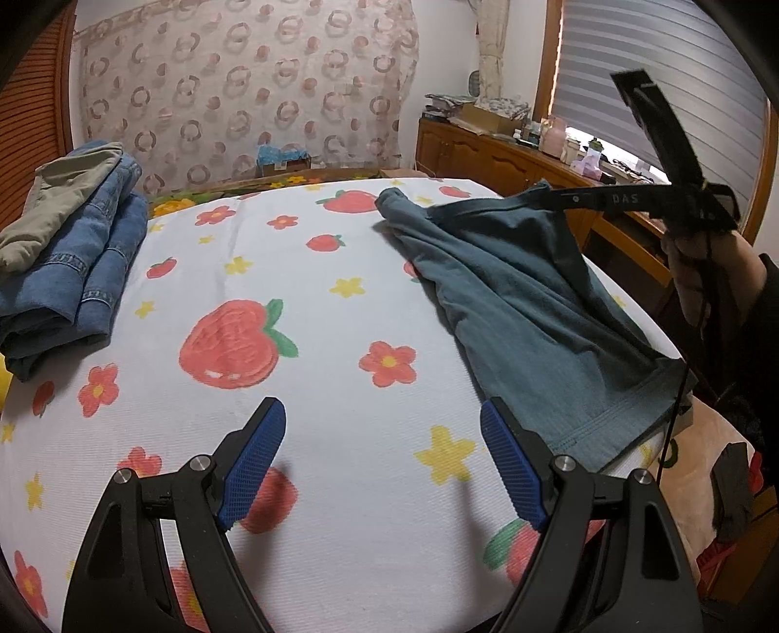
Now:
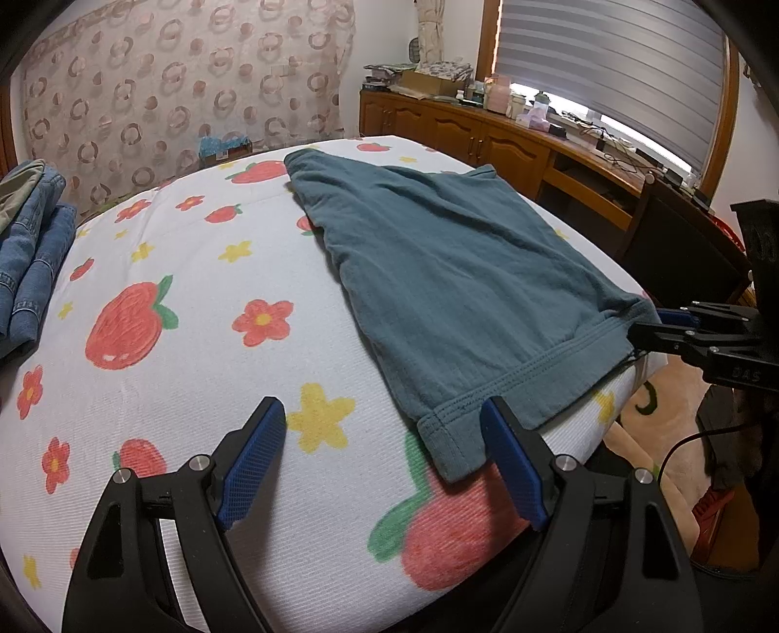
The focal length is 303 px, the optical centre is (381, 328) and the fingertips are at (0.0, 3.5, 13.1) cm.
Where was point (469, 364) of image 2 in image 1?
[559, 418]
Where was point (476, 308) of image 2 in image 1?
[561, 371]
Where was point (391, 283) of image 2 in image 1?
[502, 343]
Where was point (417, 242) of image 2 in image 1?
[515, 306]
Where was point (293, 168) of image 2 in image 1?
[394, 207]
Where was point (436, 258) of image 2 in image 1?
[531, 323]
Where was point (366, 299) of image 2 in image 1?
[485, 358]
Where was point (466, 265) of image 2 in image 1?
[556, 331]
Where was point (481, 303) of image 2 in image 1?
[568, 367]
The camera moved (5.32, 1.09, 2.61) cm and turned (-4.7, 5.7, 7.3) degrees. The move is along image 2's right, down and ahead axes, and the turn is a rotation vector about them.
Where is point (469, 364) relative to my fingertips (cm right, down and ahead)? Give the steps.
In image 1: (559, 418)
Lens distortion: too large to triangulate
Depth ≈ 13.8 cm
Right of the camera = (x - centre x) * depth / focal length = (469 - 381) * 13.8 / 303 = 4.0 cm
Down from the camera = (y - centre y) * depth / focal length = (364 - 328) * 13.8 / 303 = 1.6 cm
Offset = (right, down, depth) - fingertips = (4.0, 1.6, 13.8) - (0.0, 3.5, 13.1) = (4.0, -1.9, 0.7) cm
Would the fingertips close on that exact spot? maybe
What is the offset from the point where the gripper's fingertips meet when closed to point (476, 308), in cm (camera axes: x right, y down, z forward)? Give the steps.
In image 1: (561, 371)
Lens distortion: too large to triangulate
Depth ≈ 16.3 cm
Right of the camera ≈ 5.3 cm
Down from the camera ≈ -1.1 cm
Offset = (right, down, depth) - fingertips = (5.3, -1.1, 16.3) - (0.0, 3.5, 13.1) = (5.3, -4.6, 3.2) cm
Would the fingertips close on that exact spot? no
